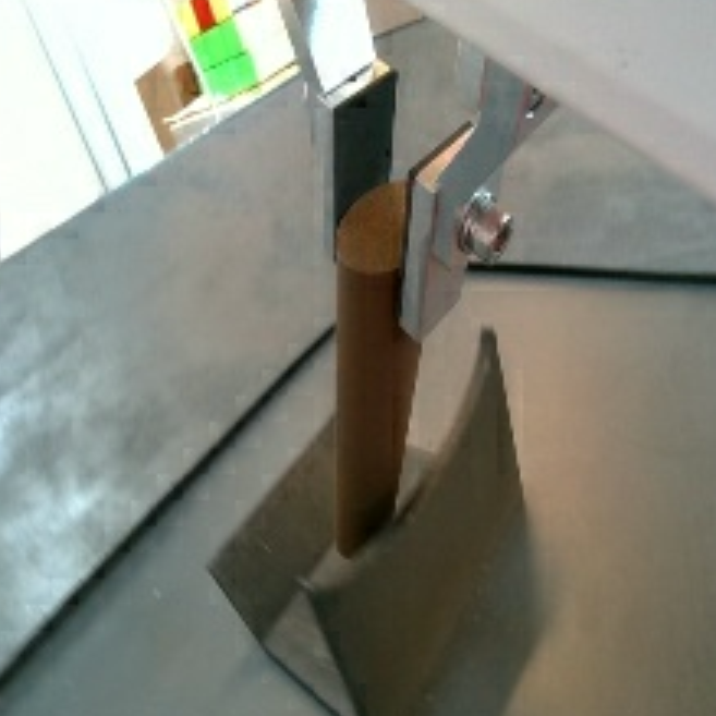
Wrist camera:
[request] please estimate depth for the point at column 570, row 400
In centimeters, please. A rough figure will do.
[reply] 30 centimeters
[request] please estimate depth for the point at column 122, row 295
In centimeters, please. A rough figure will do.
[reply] 41 centimeters
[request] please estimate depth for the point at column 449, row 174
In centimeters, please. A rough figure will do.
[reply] 11 centimeters
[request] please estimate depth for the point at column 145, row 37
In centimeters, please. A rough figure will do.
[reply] 54 centimeters
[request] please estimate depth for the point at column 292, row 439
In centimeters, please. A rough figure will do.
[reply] 37 centimeters
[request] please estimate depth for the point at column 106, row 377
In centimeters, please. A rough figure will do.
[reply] 38 centimeters
